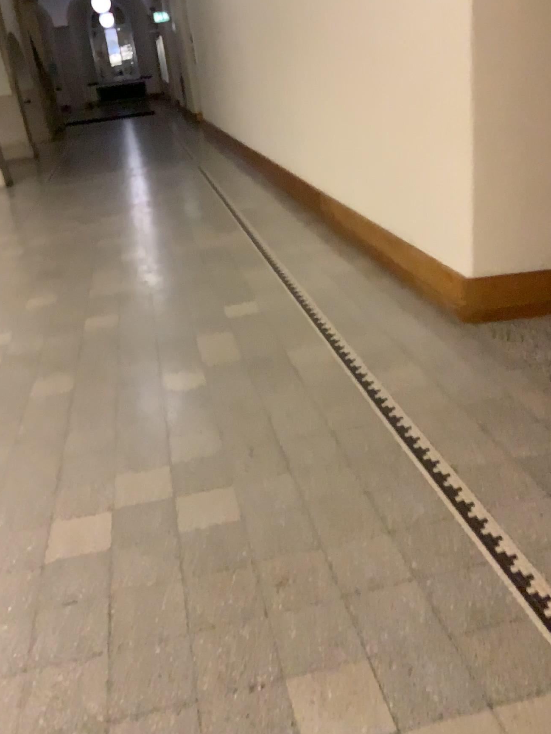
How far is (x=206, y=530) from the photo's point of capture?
6.91ft

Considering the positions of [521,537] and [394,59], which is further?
[394,59]

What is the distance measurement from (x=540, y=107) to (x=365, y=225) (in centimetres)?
171

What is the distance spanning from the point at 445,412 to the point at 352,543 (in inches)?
31.5

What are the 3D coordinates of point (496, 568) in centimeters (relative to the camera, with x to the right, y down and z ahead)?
(58, 53, 182)

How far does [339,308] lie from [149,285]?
4.59 ft

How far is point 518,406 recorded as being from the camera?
256 centimetres

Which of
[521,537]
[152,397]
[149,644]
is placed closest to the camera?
[149,644]

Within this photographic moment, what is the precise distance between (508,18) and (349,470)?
1.98 meters

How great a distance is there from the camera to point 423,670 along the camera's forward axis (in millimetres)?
1559

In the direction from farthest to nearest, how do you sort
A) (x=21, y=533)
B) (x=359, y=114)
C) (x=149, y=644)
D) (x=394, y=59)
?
(x=359, y=114) > (x=394, y=59) > (x=21, y=533) > (x=149, y=644)

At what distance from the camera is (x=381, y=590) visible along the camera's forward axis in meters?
1.79

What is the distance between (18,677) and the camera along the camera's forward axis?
1.65m

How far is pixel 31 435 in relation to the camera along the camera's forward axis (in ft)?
9.05

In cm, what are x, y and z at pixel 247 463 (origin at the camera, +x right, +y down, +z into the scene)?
(-10, 34, 242)

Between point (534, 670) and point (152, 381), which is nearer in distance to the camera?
point (534, 670)

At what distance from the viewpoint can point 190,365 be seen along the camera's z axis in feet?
10.6

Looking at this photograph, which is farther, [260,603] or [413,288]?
[413,288]

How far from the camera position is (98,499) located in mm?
2315

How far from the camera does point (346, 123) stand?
14.8 ft

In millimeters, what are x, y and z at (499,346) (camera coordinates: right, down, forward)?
(1000, -94, 3057)

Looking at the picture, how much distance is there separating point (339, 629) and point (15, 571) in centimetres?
98

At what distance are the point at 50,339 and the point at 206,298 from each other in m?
0.93
